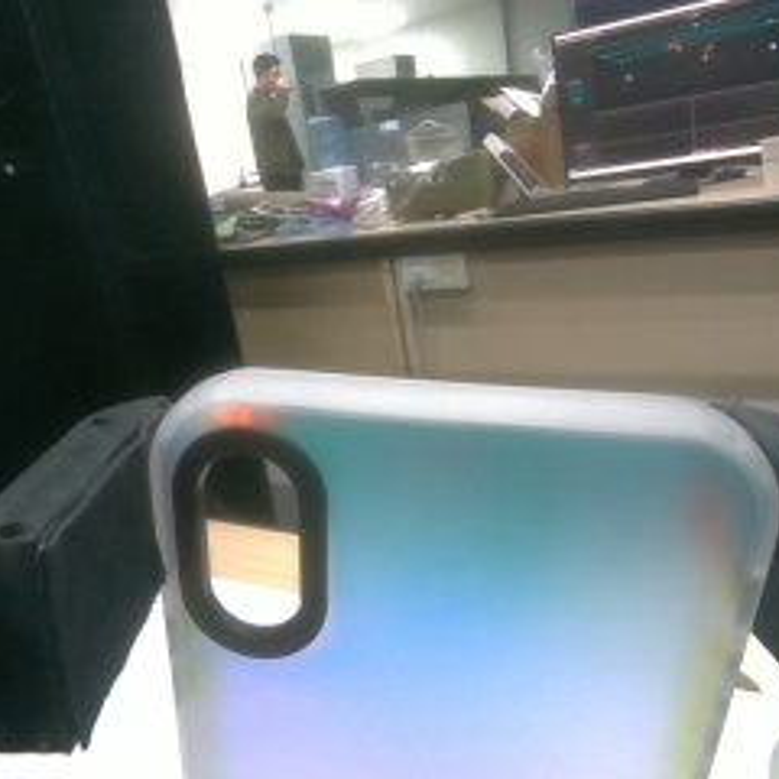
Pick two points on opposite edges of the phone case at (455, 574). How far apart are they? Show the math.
True span ≈ 7.1 cm
Endpoints: (170, 574), (764, 574)
Span in pixels = 764 − 170 = 594 px
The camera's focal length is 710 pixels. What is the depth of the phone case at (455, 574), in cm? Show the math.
Distance from the camera = focal length × true span / span in pixels = 710 × 7.1 / 594 = 8.5 cm
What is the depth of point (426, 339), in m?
1.778
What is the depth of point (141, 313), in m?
1.531
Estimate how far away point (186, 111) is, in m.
1.325
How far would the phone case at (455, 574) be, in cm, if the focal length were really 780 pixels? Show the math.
Distance from the camera = focal length × true span / span in pixels = 780 × 7.1 / 594 = 9.3 cm
